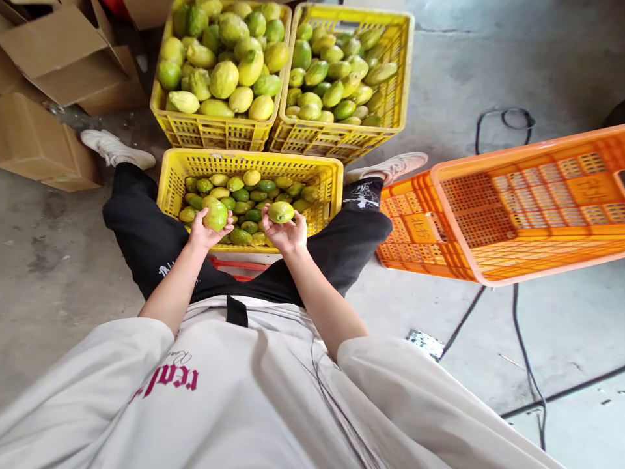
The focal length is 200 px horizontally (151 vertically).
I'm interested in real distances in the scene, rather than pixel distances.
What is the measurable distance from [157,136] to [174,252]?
28.14 inches

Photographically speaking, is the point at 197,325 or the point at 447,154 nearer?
the point at 197,325

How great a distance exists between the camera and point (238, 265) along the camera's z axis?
0.650 m

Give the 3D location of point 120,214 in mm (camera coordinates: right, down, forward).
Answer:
(-415, -61, 337)

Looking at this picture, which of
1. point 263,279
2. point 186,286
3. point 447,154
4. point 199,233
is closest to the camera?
point 186,286

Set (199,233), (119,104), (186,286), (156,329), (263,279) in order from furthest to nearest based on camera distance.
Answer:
(119,104) > (263,279) > (199,233) > (186,286) > (156,329)

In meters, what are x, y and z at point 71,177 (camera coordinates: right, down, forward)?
(-0.762, -0.256, 0.430)

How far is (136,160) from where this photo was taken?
527 millimetres

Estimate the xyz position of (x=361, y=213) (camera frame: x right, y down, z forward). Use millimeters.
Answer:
(109, -70, 584)

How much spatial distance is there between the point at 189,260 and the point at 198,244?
50mm

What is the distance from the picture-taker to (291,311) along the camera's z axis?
35.7 centimetres

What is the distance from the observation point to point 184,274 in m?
0.318

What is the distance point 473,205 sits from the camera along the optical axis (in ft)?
3.749

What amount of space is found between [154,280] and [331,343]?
0.337 metres

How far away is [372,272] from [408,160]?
0.543 meters

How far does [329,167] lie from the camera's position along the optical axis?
2.078 feet

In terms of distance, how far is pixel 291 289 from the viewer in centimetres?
39.5

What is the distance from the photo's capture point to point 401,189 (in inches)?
30.11

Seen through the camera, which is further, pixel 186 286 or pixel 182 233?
pixel 182 233

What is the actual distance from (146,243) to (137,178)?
33.4 cm

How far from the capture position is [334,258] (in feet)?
1.541

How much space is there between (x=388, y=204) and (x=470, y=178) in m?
0.533

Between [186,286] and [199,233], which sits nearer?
[186,286]
